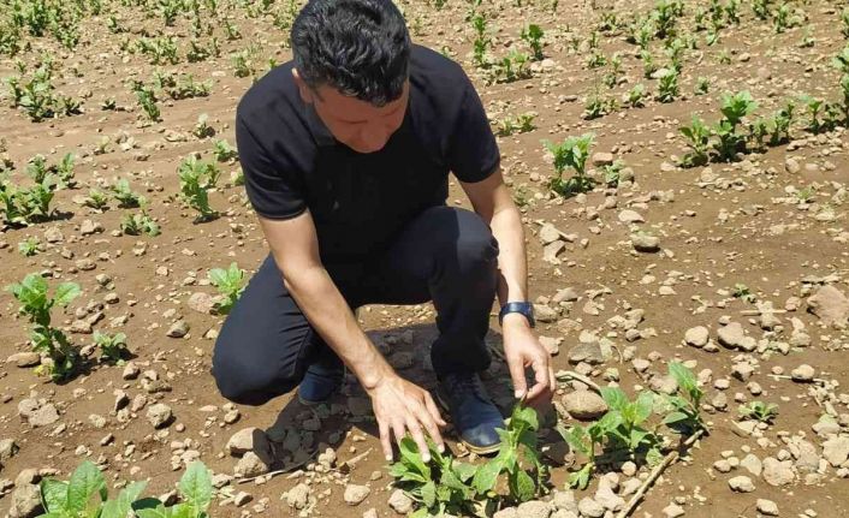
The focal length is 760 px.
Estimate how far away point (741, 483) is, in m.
2.75
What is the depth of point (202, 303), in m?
4.30
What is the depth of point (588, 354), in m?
3.52
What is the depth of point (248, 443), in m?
3.24
